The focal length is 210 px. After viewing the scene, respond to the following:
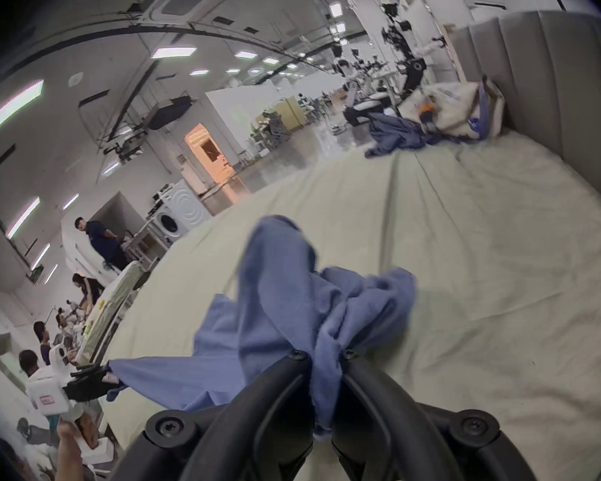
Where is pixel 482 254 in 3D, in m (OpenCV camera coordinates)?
(0.243, 0.014, 0.210)

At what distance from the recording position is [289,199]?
2.341 ft

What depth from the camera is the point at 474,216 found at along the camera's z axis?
0.257 metres

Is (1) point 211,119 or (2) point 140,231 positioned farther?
(1) point 211,119

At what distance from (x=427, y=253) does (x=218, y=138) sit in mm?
7758

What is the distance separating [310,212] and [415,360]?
439 mm

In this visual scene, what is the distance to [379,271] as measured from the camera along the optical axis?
0.958 feet

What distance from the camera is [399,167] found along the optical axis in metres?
0.493

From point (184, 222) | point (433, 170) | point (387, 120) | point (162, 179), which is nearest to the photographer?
point (433, 170)

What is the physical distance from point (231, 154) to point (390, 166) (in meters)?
7.307

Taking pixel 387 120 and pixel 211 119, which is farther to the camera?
pixel 211 119

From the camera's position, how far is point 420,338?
0.628 ft

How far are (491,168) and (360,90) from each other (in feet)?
12.976

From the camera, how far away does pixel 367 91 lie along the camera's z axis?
334.8cm

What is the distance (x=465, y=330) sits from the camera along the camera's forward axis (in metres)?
0.165

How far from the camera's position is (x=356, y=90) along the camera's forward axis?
308.3 cm

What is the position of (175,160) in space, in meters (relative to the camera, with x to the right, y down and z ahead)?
(-4.606, -2.950, 6.538)

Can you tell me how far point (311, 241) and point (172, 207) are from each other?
2.965 m

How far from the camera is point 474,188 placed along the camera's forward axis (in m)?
0.296

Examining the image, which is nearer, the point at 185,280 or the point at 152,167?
the point at 185,280

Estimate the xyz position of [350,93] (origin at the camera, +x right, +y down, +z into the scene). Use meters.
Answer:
(0.837, -2.673, 3.133)

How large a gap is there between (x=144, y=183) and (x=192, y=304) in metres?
7.861

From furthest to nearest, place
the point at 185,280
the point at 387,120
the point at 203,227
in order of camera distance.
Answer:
the point at 203,227, the point at 185,280, the point at 387,120
